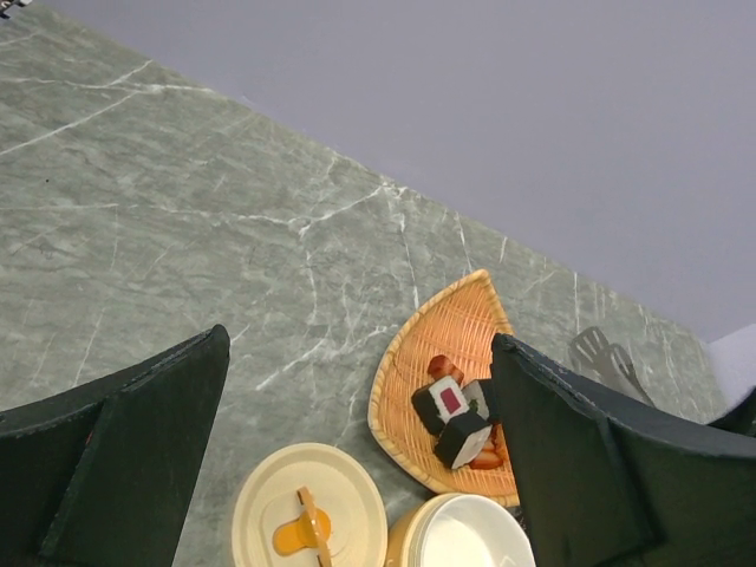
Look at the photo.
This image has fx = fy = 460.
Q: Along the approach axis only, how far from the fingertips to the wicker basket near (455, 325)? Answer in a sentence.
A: The fingertips would come level with the wicker basket near (455, 325) after a forward move of 19.4 cm.
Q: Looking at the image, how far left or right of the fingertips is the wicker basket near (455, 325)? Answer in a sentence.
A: The lateral shift required before the jaws line up with the wicker basket near (455, 325) is 8.5 cm to the right.
